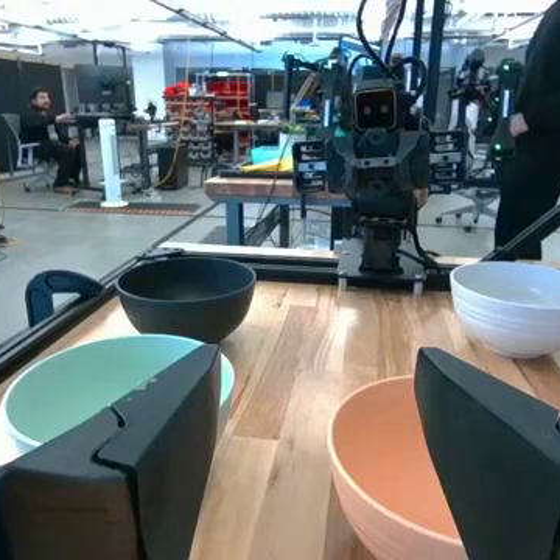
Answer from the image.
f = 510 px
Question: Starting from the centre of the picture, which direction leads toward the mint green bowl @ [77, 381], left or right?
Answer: left

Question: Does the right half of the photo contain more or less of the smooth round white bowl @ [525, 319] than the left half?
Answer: more

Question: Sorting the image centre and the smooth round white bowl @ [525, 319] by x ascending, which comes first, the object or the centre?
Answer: the centre

